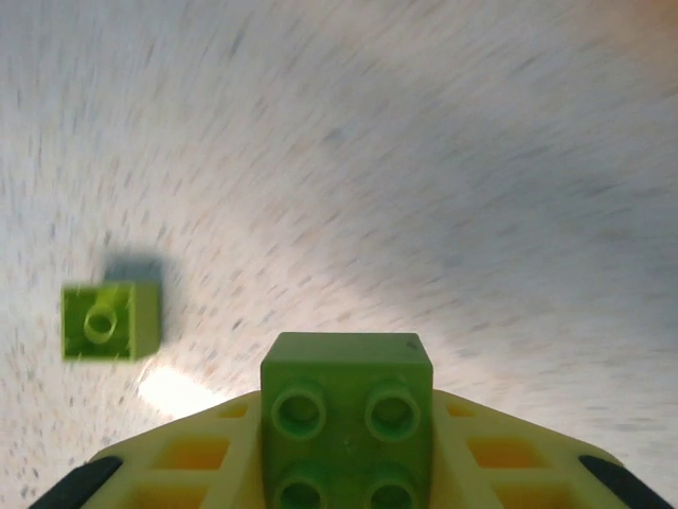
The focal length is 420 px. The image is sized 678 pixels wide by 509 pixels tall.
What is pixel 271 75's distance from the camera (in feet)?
0.60

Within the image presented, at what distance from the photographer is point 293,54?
0.18 m

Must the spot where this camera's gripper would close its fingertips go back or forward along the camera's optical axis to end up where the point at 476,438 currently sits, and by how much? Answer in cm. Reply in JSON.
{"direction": "back", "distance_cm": 2.4}

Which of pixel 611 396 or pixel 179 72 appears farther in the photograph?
pixel 179 72

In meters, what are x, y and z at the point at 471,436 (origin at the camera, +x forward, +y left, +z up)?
(0.069, -0.022, -0.030)

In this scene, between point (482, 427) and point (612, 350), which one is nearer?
point (482, 427)

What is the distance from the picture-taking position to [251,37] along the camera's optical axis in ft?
0.61

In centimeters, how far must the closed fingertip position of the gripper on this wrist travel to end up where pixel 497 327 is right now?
10.2

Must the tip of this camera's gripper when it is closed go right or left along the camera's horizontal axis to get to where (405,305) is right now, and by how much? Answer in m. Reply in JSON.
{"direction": "right", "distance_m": 0.026}

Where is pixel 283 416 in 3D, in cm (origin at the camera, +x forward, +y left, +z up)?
(7.6, 1.0, -2.9)

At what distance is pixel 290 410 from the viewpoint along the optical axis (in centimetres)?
7.4

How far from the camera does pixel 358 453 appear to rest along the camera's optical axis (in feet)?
0.24

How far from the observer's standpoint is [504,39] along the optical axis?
0.571ft

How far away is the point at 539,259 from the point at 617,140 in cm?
5.8

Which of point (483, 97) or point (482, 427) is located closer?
point (482, 427)

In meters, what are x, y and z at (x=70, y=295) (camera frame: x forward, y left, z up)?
(0.168, 0.111, -0.015)

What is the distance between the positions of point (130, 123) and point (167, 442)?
168mm

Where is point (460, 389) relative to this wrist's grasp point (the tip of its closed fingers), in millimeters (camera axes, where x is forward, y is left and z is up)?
(80, -49, -20)

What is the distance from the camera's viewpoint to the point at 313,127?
18.1 cm

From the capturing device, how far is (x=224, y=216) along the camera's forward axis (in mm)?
184

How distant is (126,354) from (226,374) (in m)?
0.04

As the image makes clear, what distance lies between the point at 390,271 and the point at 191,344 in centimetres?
9.4

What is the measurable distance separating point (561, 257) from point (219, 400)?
0.520 ft

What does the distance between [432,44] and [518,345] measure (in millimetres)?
133

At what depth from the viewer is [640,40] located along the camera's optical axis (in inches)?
6.64
